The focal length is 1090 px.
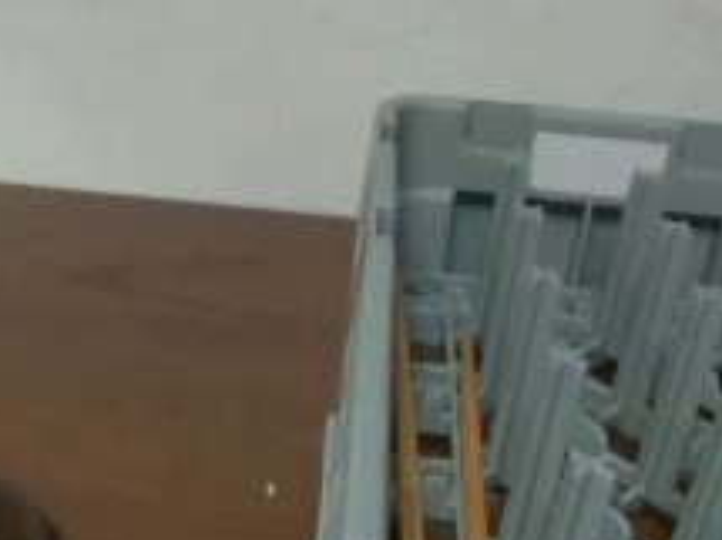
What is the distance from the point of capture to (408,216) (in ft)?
1.683

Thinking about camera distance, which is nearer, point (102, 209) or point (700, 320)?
point (700, 320)

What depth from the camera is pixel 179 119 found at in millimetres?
604

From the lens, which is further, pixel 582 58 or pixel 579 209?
pixel 582 58

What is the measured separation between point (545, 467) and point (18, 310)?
0.269m

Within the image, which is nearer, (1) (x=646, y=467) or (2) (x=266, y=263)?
(1) (x=646, y=467)

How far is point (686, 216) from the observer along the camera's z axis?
0.515 meters

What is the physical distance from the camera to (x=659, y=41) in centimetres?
57.9

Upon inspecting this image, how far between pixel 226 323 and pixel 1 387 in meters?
0.111

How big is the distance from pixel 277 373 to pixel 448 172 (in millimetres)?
126

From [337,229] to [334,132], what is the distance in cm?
5.3

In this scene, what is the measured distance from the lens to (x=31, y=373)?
44.2 cm

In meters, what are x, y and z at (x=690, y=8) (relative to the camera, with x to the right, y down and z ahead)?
(0.160, -0.128, 0.572)

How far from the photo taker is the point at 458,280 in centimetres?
51.8

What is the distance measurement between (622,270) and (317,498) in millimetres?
196

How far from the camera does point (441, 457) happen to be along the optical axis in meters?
0.405

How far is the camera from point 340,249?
1.914 ft

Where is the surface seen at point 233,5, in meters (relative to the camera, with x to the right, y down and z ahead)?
(-0.068, -0.138, 0.578)

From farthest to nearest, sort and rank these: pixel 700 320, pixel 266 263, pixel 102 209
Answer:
pixel 102 209
pixel 266 263
pixel 700 320

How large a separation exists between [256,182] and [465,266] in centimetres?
15.3

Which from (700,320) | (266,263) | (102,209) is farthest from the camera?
(102,209)

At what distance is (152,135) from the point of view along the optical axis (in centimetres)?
60.8

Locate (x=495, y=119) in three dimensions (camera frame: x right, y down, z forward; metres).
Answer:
(0.058, -0.067, 0.506)
